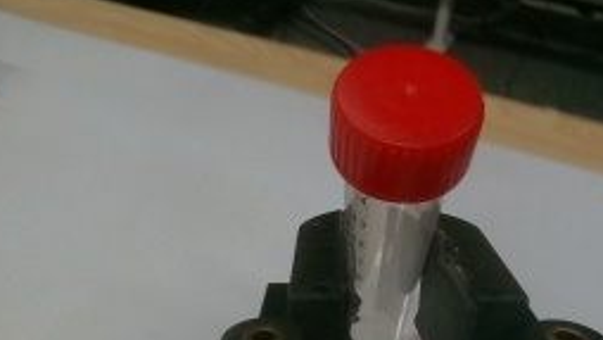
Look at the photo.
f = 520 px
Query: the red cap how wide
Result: Roughly 16 millimetres.
